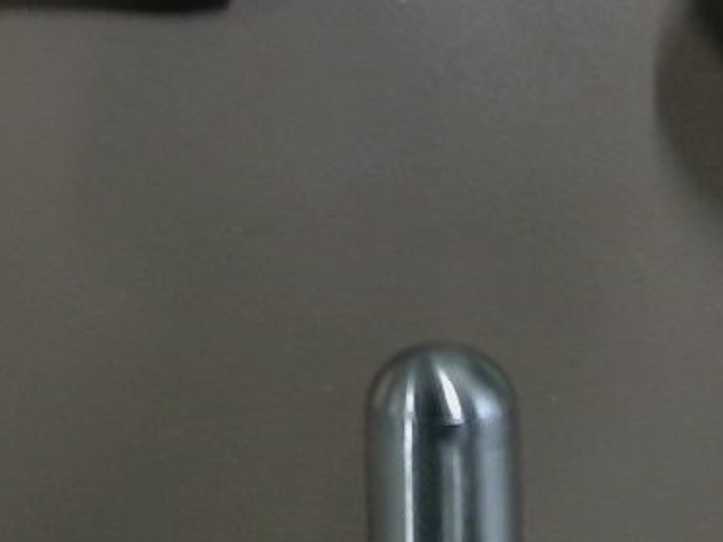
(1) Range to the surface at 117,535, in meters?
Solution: 0.329 meters
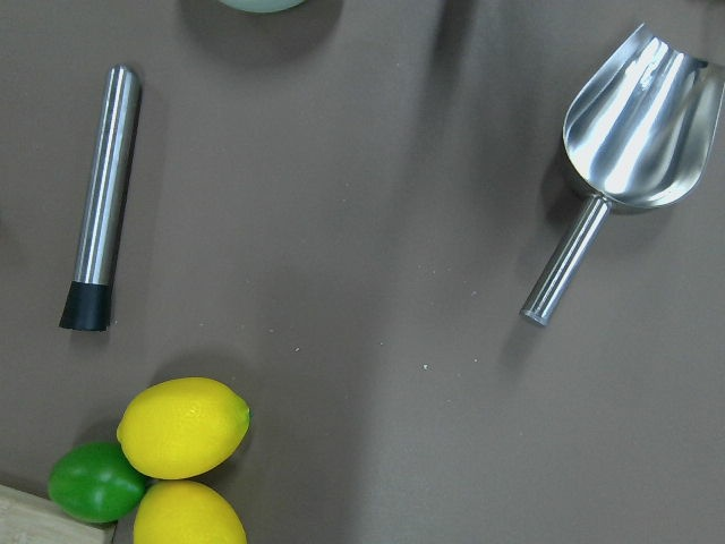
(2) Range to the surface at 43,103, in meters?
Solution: 0.428 meters
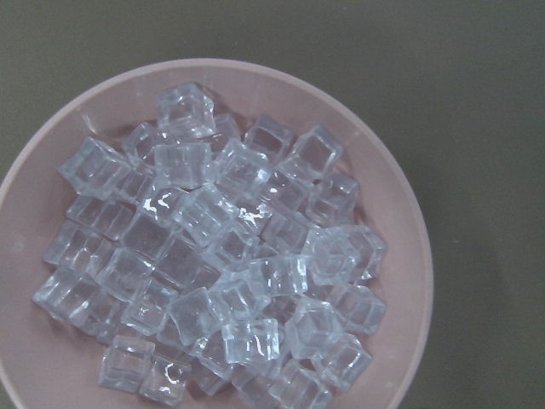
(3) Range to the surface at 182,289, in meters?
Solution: 0.221 meters
